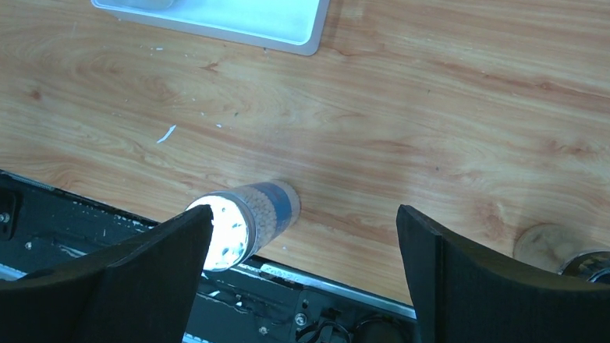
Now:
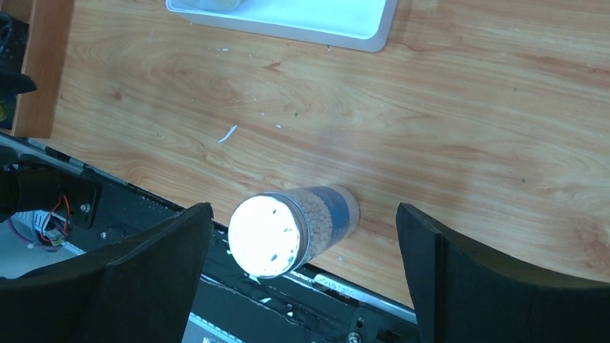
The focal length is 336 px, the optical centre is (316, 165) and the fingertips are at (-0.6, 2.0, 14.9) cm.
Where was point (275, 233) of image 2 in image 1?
[225, 229]
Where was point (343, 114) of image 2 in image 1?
[281, 113]
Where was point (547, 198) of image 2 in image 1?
[455, 182]
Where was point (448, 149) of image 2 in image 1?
[375, 143]
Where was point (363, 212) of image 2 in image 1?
[303, 203]
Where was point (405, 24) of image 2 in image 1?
[335, 30]
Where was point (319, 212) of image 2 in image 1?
[264, 207]
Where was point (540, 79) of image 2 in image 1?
[448, 83]
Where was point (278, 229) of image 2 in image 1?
[227, 225]
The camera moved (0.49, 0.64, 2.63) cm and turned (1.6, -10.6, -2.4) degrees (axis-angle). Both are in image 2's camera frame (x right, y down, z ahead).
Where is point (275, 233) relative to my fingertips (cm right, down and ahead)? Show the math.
Match in image 1: (225, 229)
Lens distortion: small
Without the rotation = (225, 229) rotated by (-1.6, 10.6, 2.4) degrees = (286, 234)
Disparity in x = 286 − 275 = 11 px
Pixels from centre = 286 − 316 = -30 px
Depth = (focal length × move right − pixels from centre × move ahead) / disparity = (336 × 0.49 − (-30) × 2.63) / 11 = (164.64 − (-78.9)) / 11 = 243.54 / 11 = 22.1 cm
Right of the camera = (x − centre x) × depth / focal length = (275 − 316) × 22.1 / 336 = -2.7 cm
Down from the camera = (y − centre y) × depth / focal length = (233 − 165) × 22.1 / 336 = 4.5 cm
From the fingertips = (right, down, depth) − fingertips = (-2.7, 4.5, 22.1) − (-0.6, 2.0, 14.9) = (-2.1, 2.5, 7.2) cm
Between the fingers? no
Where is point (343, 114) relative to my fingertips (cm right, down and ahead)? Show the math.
Match in image 1: (281, 113)
Lens distortion: small
Without the rotation = (281, 113) rotated by (-1.6, 10.6, 2.4) degrees = (345, 123)
Disparity in y = 123 − 114 = 9 px, too small to triangulate
Estimated depth ≈ 36.0 cm
Right of the camera = (x − centre x) × depth / focal length = (343 − 316) × 36.0 / 336 = 2.9 cm
Down from the camera = (y − centre y) × depth / focal length = (114 − 165) × 36.0 / 336 = -5.5 cm
From the fingertips = (right, down, depth) − fingertips = (2.9, -5.5, 36.0) − (-0.6, 2.0, 14.9) = (3.5, -7.5, 21.1) cm
Between the fingers? no
